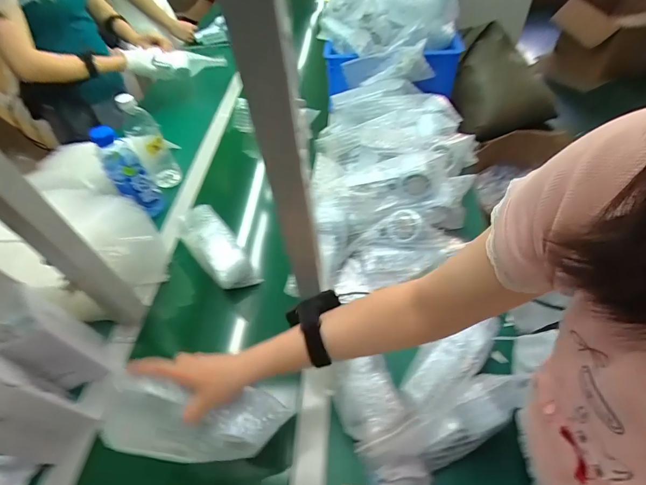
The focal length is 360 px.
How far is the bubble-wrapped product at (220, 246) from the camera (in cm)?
70.1
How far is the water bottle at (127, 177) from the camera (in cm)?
76.5
